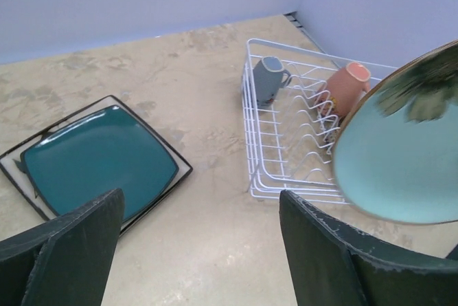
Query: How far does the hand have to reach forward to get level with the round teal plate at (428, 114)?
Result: 93 millimetres
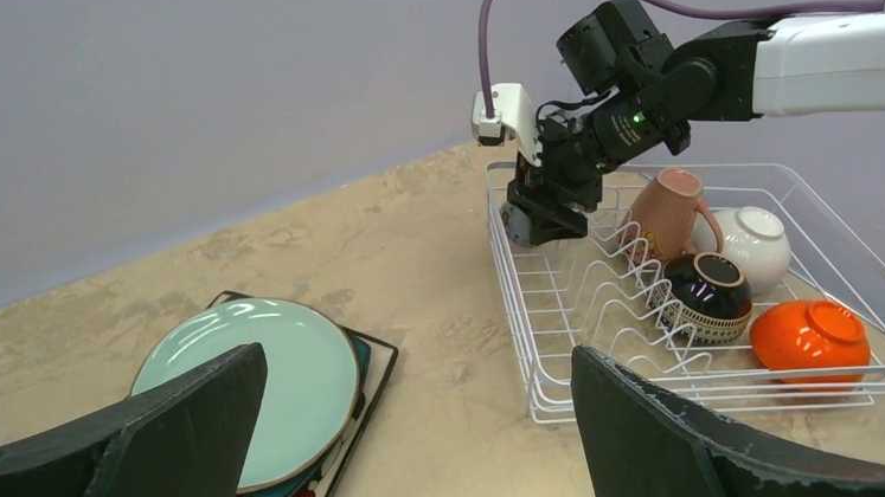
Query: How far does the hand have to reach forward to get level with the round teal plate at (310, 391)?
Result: 149 millimetres
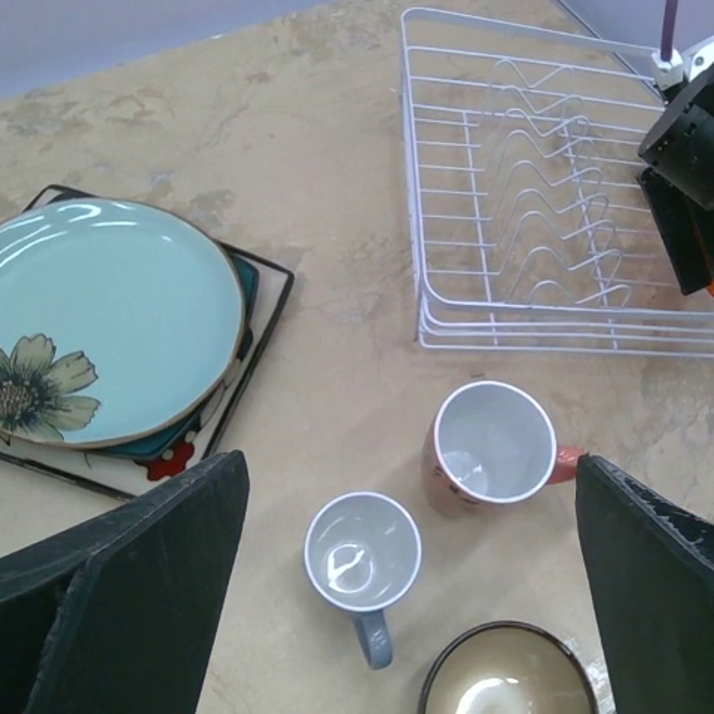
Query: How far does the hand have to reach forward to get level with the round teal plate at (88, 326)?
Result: 239 millimetres
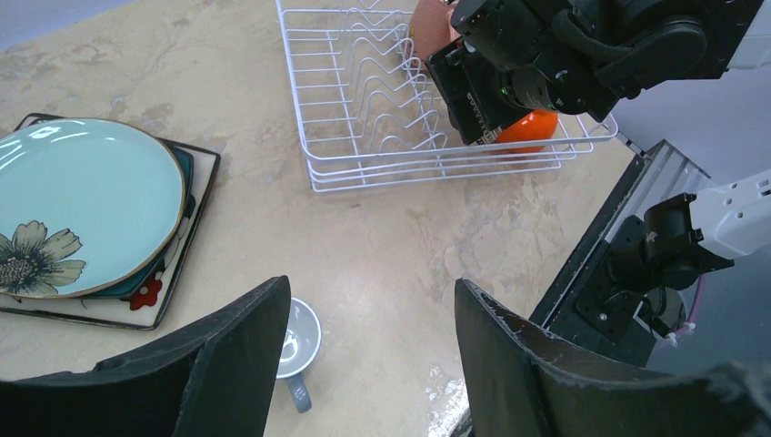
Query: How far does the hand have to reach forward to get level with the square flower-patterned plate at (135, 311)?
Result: 105 millimetres
